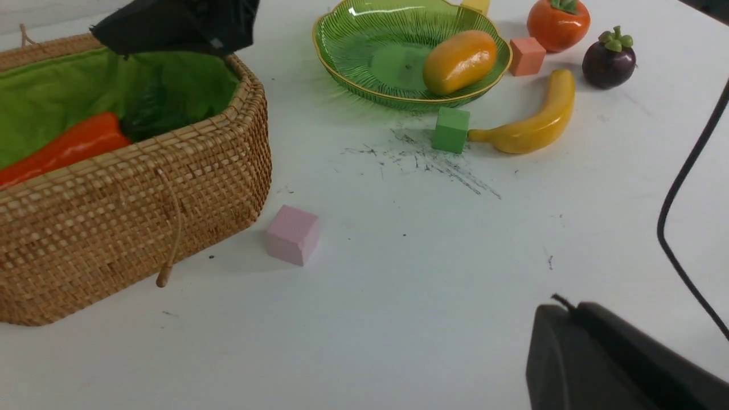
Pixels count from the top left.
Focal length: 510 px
1. Range to pixel column 457, row 42?
Roughly 606 mm.
2. 1000 mm: is pixel column 374, row 294 farther than that from the camera? Reply YES or NO.
NO.
3. Which is the more distant of pixel column 154, row 203 and pixel column 296, row 97?
Pixel column 296, row 97.
4. What's the distance to pixel column 714, row 39 from the camera position?
Roughly 794 mm.
